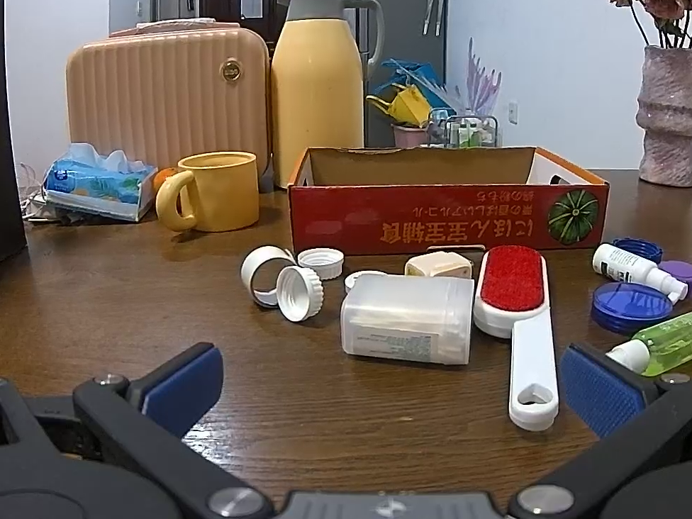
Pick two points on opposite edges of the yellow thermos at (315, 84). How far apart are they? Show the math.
Real size: about 14.2 cm
Edge pixels: (269, 77), (365, 92)
Size in the image = sqrt((365 - 269)^2 + (92 - 77)^2) = 97 px
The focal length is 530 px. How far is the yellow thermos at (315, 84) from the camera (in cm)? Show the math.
Distance = focal length * real size / size in the image = 530 * 14.2 / 97 = 77.6 cm
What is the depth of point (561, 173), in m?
0.634
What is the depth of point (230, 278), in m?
0.456
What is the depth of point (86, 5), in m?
2.386
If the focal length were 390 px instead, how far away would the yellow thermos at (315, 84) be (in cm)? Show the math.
Distance = focal length * real size / size in the image = 390 * 14.2 / 97 = 57.1 cm
